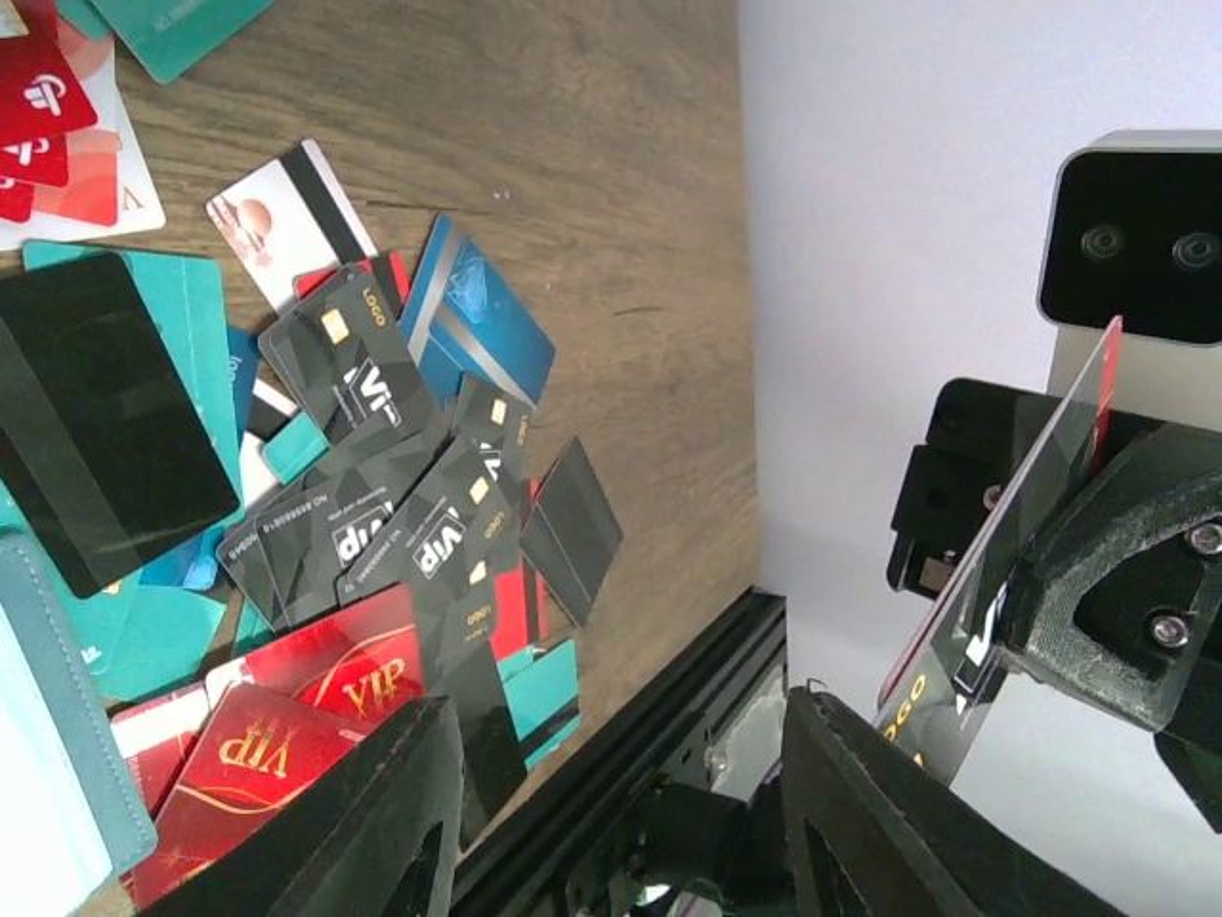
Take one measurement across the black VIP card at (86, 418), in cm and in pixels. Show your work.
Physical size ~ 8.5 cm
Edges: (17, 275), (155, 559)
Size in the image = sqrt((155 - 17)**2 + (559 - 275)**2) = 316 px
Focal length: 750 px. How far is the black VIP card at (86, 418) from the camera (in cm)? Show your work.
Depth = focal length * physical size / size in the image = 750 * 8.5 / 316 = 20.2 cm
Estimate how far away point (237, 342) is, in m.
0.247
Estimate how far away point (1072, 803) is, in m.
0.662
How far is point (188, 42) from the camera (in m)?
0.228
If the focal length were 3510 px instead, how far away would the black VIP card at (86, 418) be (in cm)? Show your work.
Depth = focal length * physical size / size in the image = 3510 * 8.5 / 316 = 94.4 cm
